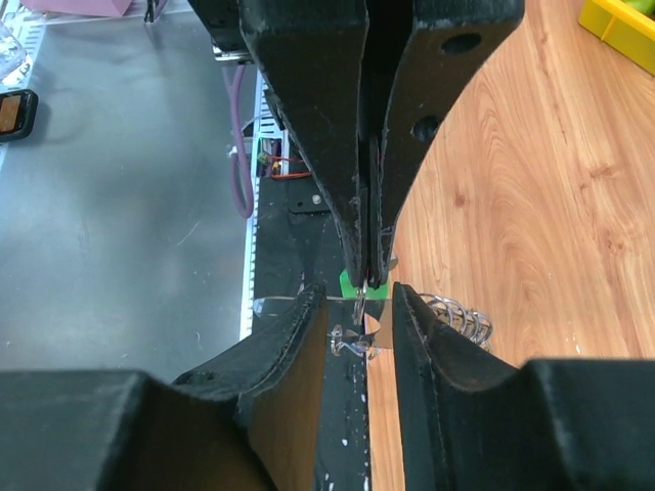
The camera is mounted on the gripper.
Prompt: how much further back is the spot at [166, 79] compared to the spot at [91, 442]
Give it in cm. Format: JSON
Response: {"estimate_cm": 59.1}

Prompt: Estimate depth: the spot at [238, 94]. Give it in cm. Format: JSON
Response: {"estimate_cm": 59.6}

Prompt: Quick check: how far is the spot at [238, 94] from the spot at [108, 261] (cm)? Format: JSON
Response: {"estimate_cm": 26.7}

